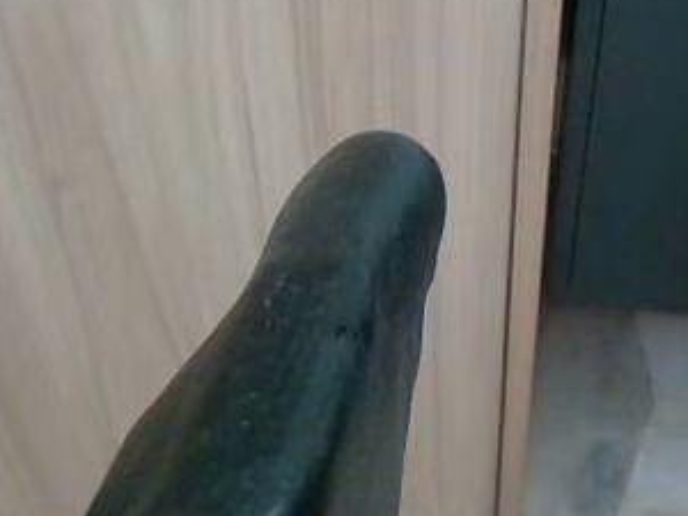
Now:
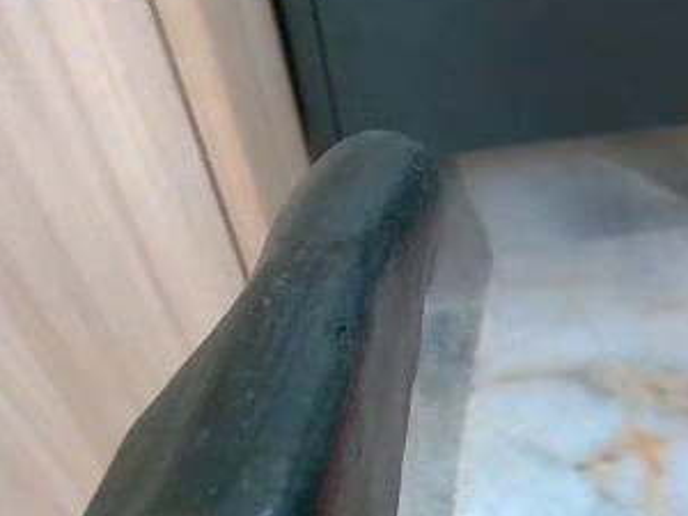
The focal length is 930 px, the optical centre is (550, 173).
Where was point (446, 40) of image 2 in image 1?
[675, 225]
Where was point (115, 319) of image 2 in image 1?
hidden
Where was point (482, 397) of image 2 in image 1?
out of view
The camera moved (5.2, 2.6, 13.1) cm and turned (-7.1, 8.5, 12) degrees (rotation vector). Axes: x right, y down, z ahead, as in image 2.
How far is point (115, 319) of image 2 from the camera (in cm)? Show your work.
Match in image 1: hidden, so can't triangulate
Estimated depth: about 44.1 cm
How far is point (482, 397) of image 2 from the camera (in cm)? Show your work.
Match in image 1: out of view, so can't triangulate
Estimated depth: about 74.3 cm
